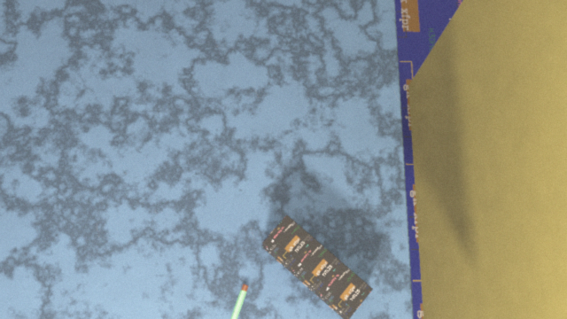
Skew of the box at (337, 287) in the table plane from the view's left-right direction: 41°
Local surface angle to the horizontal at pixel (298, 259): 0°
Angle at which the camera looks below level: 73°
